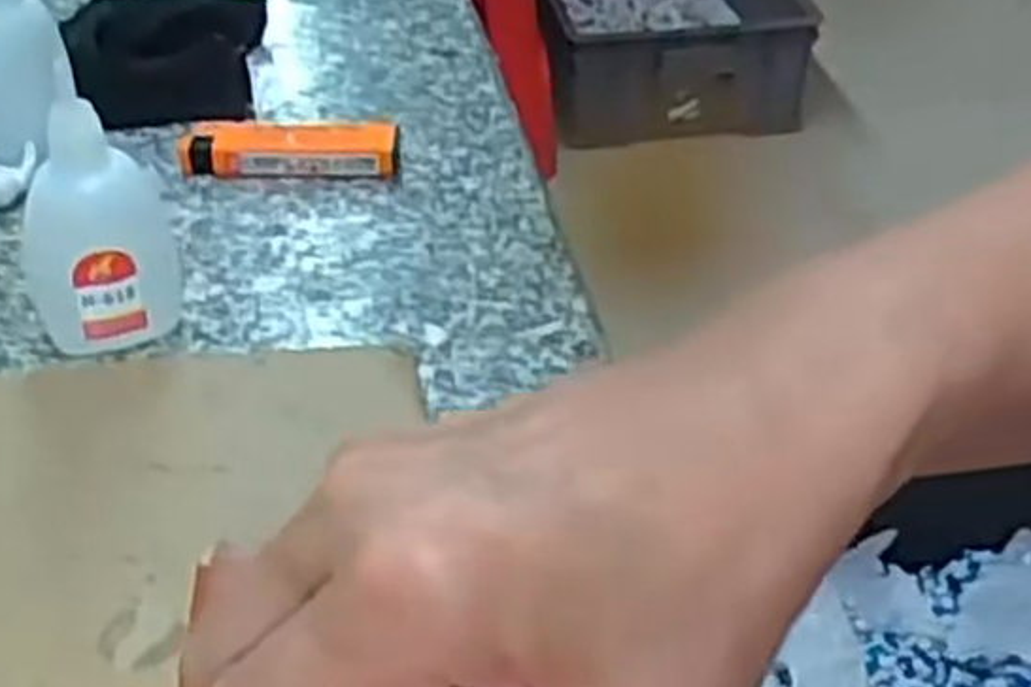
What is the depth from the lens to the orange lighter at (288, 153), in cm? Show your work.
Edges: (177, 149), (398, 149)
True size parallel to the image plane ≈ 8.2 cm
Size in the image = 398 − 177 = 221 px
Focal length ≈ 1380 px
Depth = focal length × true size ÷ size in the image = 1380 × 8.2 ÷ 221 = 51.2 cm
